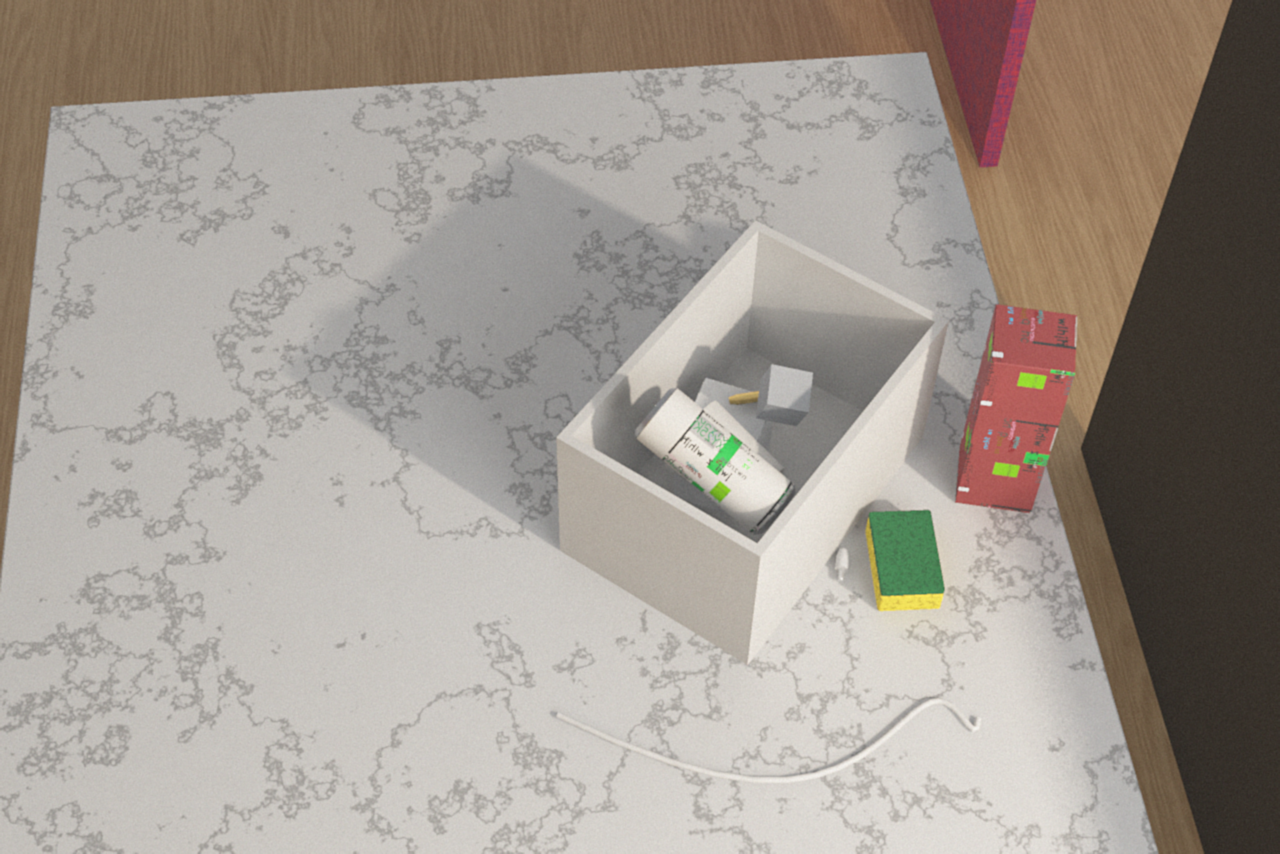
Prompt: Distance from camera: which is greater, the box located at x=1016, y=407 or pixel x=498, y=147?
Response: Pixel x=498, y=147

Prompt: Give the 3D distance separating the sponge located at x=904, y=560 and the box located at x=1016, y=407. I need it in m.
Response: 0.17 m

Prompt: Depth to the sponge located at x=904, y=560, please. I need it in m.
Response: 1.68 m

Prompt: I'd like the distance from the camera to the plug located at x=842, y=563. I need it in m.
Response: 1.70 m

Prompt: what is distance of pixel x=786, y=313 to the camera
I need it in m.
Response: 1.78 m

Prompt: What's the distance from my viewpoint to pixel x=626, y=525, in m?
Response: 1.61 m

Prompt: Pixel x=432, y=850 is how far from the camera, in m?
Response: 1.54 m

